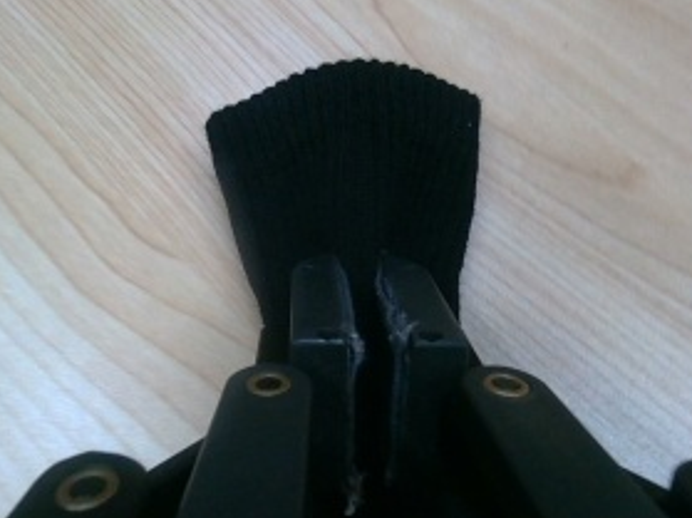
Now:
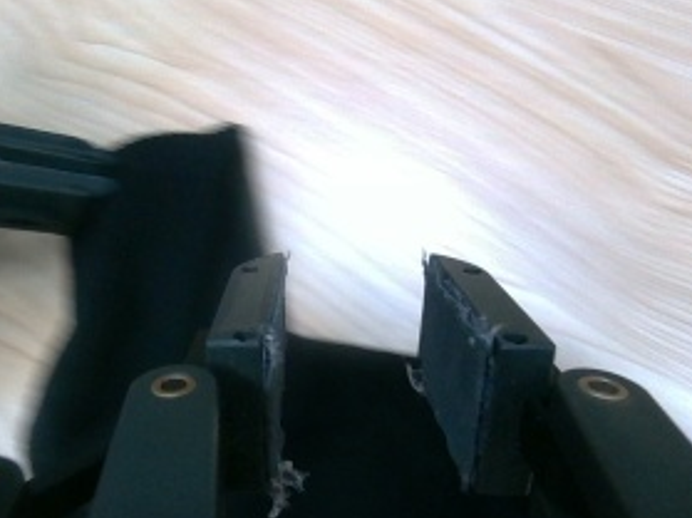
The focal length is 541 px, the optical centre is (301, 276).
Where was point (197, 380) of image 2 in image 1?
on the gripper
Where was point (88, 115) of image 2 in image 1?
out of view
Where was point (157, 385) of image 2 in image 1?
on the gripper
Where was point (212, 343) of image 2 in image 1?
on the gripper
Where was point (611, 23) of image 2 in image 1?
out of view
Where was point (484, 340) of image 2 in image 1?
on the gripper
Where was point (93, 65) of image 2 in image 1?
out of view
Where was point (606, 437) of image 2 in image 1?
on the gripper
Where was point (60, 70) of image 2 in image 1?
out of view
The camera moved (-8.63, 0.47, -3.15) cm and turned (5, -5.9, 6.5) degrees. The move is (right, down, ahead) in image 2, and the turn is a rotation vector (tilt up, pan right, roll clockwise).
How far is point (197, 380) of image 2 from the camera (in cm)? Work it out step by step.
Same point in image 1: it moves with the camera, so can't triangulate
Depth by eye: about 7.2 cm
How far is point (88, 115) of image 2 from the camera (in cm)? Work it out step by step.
Same point in image 1: out of view, so can't triangulate
Depth by eye: about 22.6 cm
